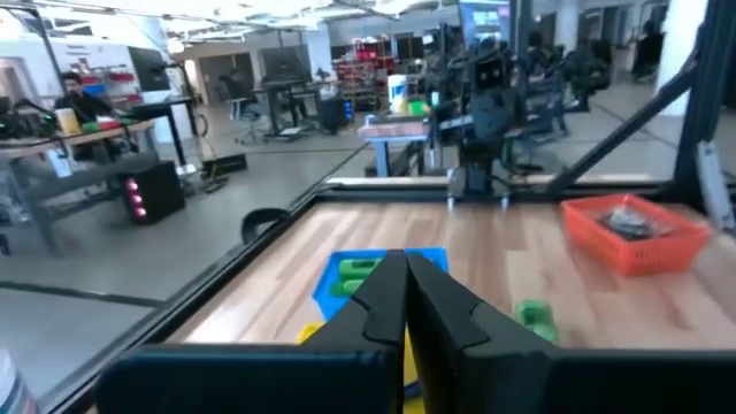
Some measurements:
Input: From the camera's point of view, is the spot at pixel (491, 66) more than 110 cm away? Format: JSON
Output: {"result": false}
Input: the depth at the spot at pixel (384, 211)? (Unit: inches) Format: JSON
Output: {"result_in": 32.9}
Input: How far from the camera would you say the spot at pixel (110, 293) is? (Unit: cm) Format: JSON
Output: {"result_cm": 230.6}
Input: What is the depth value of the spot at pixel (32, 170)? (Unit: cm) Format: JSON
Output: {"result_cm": 311.8}
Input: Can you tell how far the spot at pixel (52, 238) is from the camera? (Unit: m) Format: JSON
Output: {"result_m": 3.130}
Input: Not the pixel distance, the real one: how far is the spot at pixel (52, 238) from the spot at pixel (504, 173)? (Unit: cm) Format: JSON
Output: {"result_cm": 379.4}
